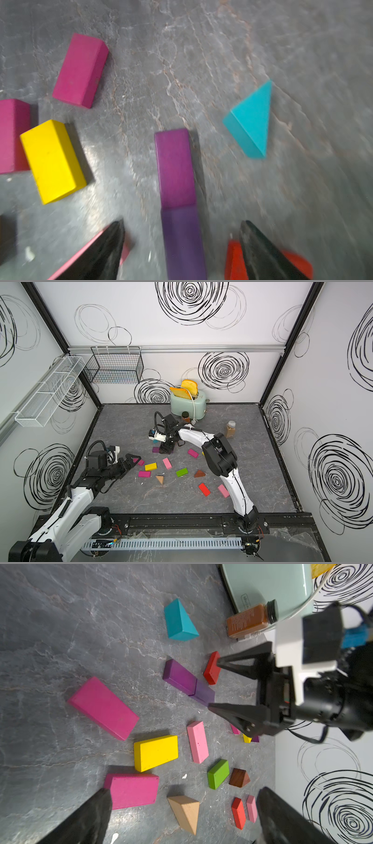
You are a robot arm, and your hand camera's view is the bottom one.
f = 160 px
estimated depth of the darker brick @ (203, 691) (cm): 27.5
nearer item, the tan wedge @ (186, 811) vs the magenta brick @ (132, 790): magenta brick
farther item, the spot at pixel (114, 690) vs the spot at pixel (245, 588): spot at pixel (245, 588)
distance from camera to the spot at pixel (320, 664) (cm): 14.0
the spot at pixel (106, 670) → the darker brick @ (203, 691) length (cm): 16.0
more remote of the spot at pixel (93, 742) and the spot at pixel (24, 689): spot at pixel (93, 742)
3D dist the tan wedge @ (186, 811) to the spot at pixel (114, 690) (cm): 16.9
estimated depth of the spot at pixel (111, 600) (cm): 17.1
